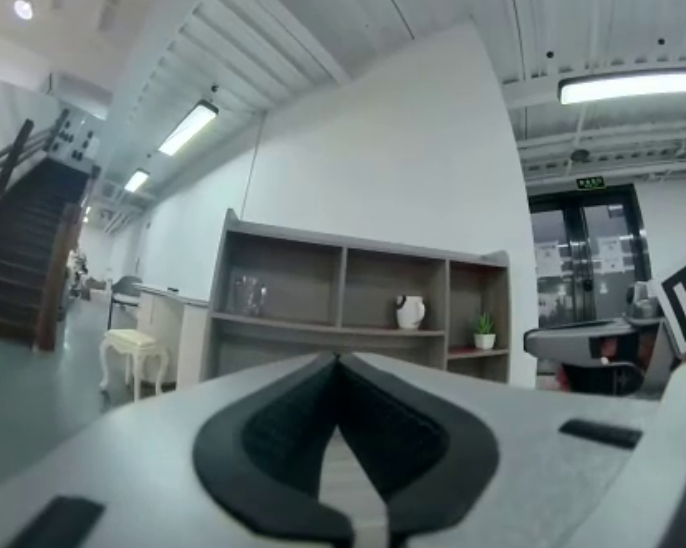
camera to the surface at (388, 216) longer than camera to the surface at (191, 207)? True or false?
False
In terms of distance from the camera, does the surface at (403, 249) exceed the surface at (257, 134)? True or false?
False
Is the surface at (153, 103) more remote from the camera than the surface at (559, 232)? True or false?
False
